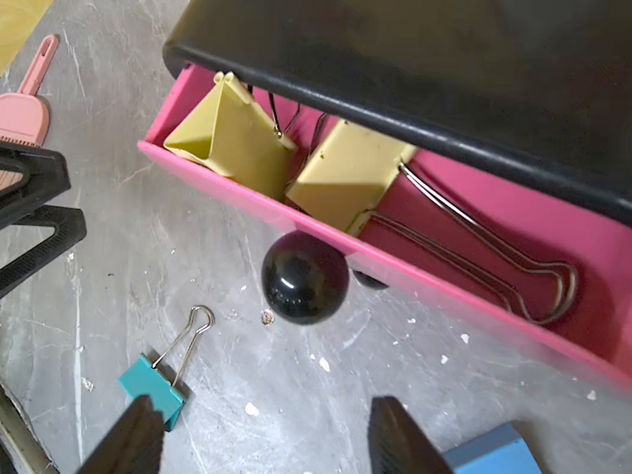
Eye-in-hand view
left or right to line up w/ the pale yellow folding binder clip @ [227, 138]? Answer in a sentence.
In this image, the pale yellow folding binder clip @ [227, 138] sits on the gripper's left.

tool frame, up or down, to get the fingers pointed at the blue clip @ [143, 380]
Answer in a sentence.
In the end effector's frame, pointing straight at the blue clip @ [143, 380] requires the gripper to move down.

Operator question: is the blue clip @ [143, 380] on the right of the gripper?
Nope.

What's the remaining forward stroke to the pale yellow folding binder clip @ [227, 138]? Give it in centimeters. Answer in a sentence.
Along the gripper's pointing direction, the pale yellow folding binder clip @ [227, 138] lies ahead of the fingertips by 7.3cm.

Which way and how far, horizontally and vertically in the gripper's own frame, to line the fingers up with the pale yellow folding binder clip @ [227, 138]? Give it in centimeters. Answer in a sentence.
To line the gripper up with the pale yellow folding binder clip @ [227, 138] in its own frame, it should move 1.2cm left and 3.8cm up.

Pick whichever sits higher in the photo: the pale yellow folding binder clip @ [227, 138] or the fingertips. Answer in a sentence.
In the photo, the pale yellow folding binder clip @ [227, 138] appears higher than the fingertips.

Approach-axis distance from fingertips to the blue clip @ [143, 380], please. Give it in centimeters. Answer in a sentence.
Measured along the approach axis, the fingertips are short of the blue clip @ [143, 380] by 14.7cm.

